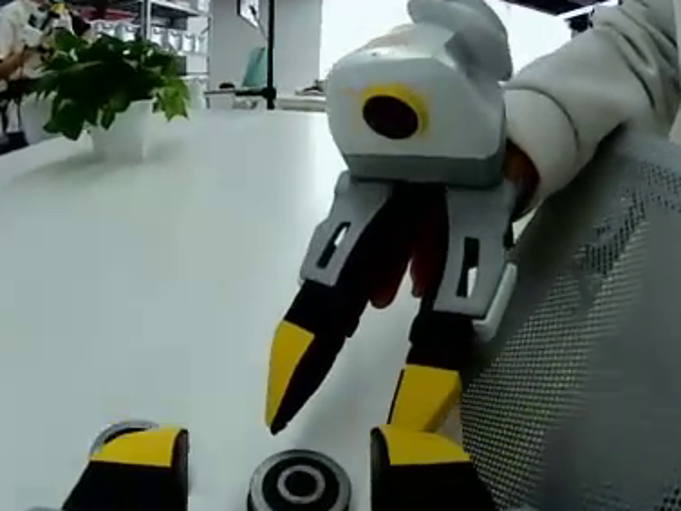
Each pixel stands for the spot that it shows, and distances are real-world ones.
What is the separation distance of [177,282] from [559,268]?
0.288m

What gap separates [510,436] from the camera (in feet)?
0.599

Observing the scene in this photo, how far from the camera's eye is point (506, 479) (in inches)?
6.44

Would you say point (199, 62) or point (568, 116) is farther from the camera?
point (199, 62)

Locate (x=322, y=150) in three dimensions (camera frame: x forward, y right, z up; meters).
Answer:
(0.832, -0.038, 0.234)

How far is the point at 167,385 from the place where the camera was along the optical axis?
195 mm

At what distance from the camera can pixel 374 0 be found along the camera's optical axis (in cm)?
430.0

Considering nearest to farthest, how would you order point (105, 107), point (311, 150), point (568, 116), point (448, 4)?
point (448, 4), point (568, 116), point (105, 107), point (311, 150)

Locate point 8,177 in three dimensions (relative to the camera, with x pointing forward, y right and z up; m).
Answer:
(0.578, -0.706, 0.172)

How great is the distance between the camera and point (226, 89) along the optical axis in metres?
1.811

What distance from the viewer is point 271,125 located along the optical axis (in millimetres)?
1205

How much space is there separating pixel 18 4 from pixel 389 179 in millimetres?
1616

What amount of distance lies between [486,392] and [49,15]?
168.3 cm

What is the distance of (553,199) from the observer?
0.254m

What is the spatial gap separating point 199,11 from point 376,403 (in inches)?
176.36

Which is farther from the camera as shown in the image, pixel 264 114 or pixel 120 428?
pixel 264 114

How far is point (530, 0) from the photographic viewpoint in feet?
12.967

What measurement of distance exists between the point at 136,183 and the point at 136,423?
496 millimetres

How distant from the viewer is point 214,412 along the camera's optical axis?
0.184 metres

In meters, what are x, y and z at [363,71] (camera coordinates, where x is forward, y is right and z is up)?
(0.134, 0.010, 0.070)

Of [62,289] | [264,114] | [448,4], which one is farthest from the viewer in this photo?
[264,114]

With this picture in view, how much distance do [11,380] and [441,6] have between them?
31.3cm

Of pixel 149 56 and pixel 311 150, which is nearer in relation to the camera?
pixel 149 56
